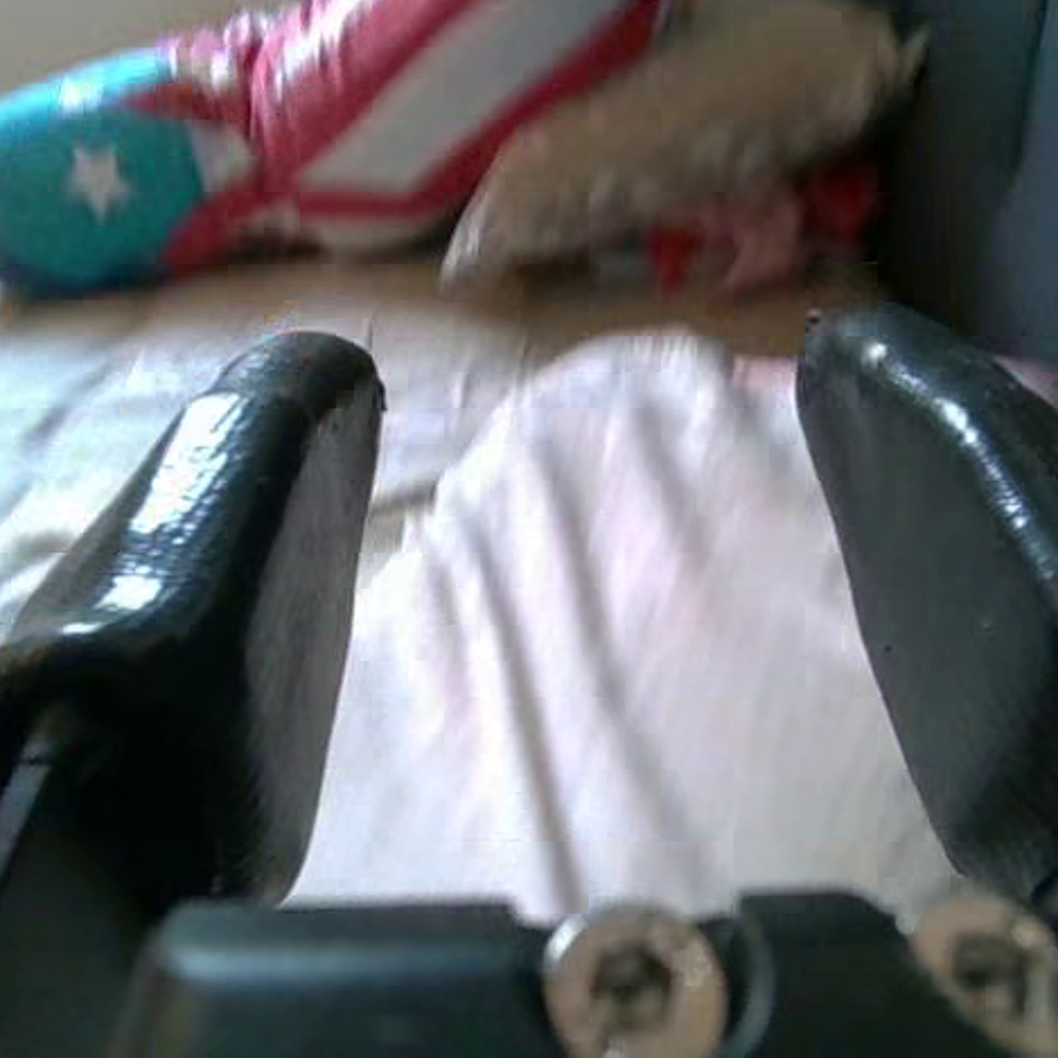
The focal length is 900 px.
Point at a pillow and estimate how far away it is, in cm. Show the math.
Position in the image: (781, 71)
Edges: (485, 178), (889, 23)
Size in the image = sqrt((889 - 485)^2 + (178 - 23)^2) = 433 px
Physical size ≈ 37.9 cm
Depth = focal length * physical size / size in the image = 900 * 37.9 / 433 = 78.8 cm
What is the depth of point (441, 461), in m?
0.734
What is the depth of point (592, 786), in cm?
34.7
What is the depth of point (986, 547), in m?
0.062
